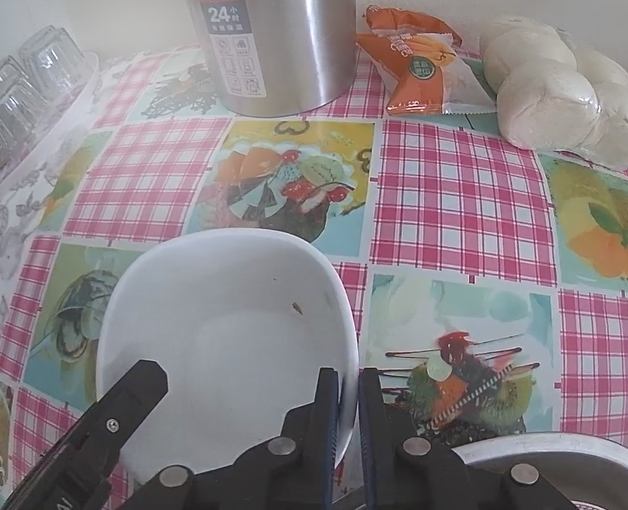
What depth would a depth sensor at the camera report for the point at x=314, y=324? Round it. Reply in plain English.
From where the picture was taken, the point at x=314, y=324 is about 16 cm away.
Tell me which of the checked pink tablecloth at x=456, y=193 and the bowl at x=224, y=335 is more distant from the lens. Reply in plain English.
In this photo, of the checked pink tablecloth at x=456, y=193 and the bowl at x=224, y=335, the more distant one is the checked pink tablecloth.
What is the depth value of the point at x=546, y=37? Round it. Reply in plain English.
In camera coordinates, the point at x=546, y=37 has a depth of 19 cm.
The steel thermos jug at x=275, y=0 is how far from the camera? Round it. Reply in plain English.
The distance from the camera to the steel thermos jug at x=275, y=0 is 18 cm.
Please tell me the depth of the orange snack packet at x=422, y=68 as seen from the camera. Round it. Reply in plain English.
The orange snack packet at x=422, y=68 is at a depth of 22 cm.
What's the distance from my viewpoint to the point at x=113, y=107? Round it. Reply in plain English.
The camera is separated from the point at x=113, y=107 by 31 cm.
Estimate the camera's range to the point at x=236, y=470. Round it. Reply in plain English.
Seen from the camera, the point at x=236, y=470 lies at a depth of 7 cm.
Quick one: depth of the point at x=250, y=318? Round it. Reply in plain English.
The photo places the point at x=250, y=318 at a depth of 18 cm.
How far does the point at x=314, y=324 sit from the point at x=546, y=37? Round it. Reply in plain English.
As the crow flies, the point at x=546, y=37 to the point at x=314, y=324 is 28 cm.
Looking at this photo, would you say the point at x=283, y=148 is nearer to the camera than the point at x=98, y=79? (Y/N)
Y.
